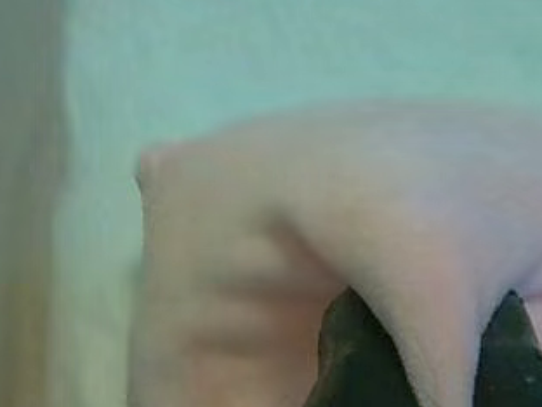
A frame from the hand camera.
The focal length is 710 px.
what is distance between the spot at (487,343) and the spot at (438,44)
[a] 60 centimeters
[b] 124 centimeters
[a] 60 centimeters
Checking: how far is the spot at (290,209) from my camera right now?
[a] 19 centimeters
[b] 11 centimeters
[c] 6 centimeters
[d] 35 centimeters
[b] 11 centimeters
The spot at (396,235) is less than 5.4 centimeters from camera, true?
[a] Yes
[b] No
[b] No
checking depth order, the spot at (487,343) or the spot at (438,44) nearer the camera?
[a] the spot at (438,44)
[b] the spot at (487,343)
[b] the spot at (487,343)
Give me the depth of the spot at (410,284).
[a] 12 centimeters
[b] 7 centimeters
[b] 7 centimeters
